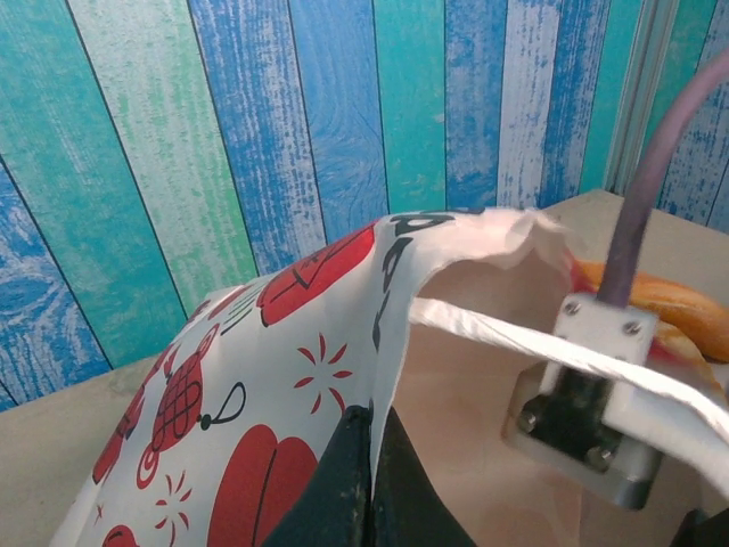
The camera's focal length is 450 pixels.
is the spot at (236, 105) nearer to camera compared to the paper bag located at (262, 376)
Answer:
no
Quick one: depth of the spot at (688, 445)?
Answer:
about 4.0 inches
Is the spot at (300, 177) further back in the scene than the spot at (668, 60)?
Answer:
no
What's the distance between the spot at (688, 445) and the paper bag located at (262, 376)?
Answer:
about 4.2 inches
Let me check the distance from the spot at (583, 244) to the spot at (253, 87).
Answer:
about 18.4 inches
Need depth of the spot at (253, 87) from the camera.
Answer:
about 18.0 inches
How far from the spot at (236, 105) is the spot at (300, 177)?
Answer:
about 4.2 inches
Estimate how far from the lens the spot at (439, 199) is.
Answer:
about 25.0 inches
